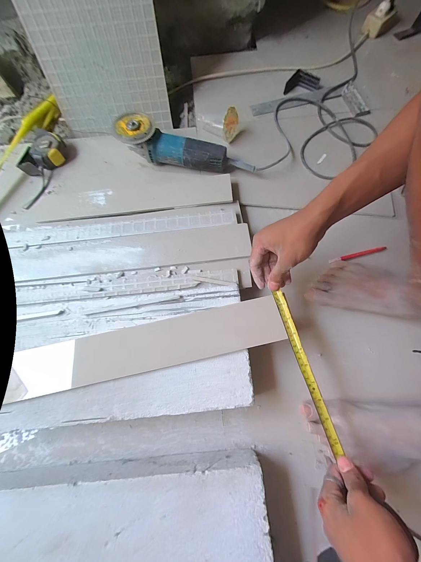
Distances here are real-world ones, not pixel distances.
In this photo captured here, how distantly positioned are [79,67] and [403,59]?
89.6cm

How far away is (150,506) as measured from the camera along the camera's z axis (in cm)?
32.6

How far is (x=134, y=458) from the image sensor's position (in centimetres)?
40.0

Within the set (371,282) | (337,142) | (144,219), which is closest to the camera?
(371,282)

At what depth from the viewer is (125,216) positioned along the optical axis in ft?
1.699

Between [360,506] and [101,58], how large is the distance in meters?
0.941

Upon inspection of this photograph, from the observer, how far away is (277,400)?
1.410 ft

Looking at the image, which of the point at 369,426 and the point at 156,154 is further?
the point at 156,154

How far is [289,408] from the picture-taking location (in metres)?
0.422

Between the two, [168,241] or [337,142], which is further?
[337,142]

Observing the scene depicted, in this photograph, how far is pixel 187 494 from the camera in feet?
1.078

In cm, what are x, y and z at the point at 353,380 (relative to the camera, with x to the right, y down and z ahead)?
(26.8, 18.6, 42.6)

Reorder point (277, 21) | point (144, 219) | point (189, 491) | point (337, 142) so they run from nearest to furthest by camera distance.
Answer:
point (189, 491)
point (144, 219)
point (337, 142)
point (277, 21)

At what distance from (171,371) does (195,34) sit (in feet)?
2.946

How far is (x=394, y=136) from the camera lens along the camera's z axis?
0.288 meters

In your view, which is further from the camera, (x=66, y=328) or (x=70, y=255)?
(x=70, y=255)

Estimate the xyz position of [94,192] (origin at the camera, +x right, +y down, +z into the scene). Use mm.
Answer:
(-283, -215, 554)

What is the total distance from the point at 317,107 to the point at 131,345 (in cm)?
76.3

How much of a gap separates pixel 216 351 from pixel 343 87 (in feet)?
2.593

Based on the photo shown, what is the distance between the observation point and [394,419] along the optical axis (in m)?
0.355

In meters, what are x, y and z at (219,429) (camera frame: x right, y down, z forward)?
(0.017, 0.272, 0.415)

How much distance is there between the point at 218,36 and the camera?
66.6 cm

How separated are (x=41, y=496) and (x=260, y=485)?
0.318m
